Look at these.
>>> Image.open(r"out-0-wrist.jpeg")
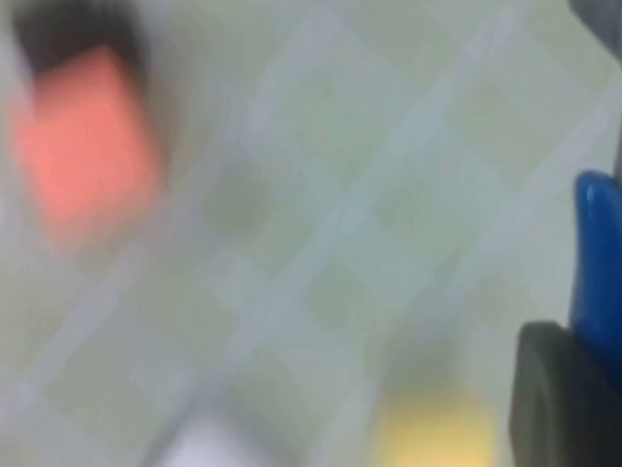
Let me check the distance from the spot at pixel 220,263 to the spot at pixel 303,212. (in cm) ~3.6 cm
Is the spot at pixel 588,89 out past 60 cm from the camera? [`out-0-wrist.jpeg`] No
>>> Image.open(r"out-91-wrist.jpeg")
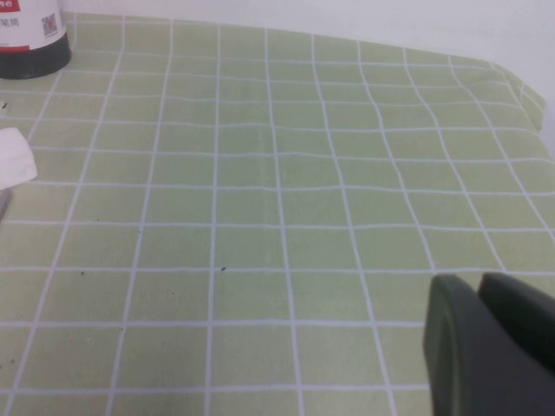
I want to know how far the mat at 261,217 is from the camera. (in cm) ~29.8 cm
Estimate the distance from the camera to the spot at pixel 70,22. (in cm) ~44.3 cm
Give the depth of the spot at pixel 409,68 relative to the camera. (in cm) ~44.9 cm
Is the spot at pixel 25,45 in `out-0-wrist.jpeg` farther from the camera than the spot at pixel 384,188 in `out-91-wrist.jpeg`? No
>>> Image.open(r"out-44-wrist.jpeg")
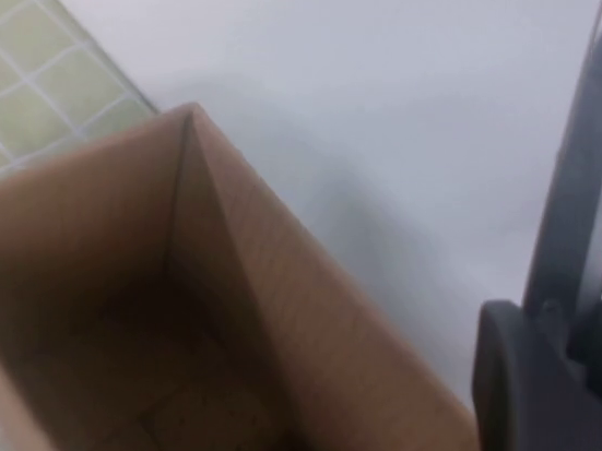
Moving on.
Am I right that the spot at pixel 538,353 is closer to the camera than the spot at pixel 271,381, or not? Yes
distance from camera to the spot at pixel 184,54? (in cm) ~38.3 cm
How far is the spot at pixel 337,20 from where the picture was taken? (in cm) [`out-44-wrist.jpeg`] ~30.1 cm
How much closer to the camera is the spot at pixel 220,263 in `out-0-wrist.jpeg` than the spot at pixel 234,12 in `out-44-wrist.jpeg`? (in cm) 5.5 cm
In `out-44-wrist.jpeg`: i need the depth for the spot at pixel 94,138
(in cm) ~40.2 cm
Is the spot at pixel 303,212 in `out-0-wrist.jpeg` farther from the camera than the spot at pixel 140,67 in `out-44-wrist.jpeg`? No
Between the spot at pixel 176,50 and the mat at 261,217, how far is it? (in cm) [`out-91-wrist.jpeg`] ~20.5 cm
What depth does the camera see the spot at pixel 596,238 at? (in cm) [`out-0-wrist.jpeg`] ~11.2 cm
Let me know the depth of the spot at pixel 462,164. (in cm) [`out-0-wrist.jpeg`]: ~29.6 cm
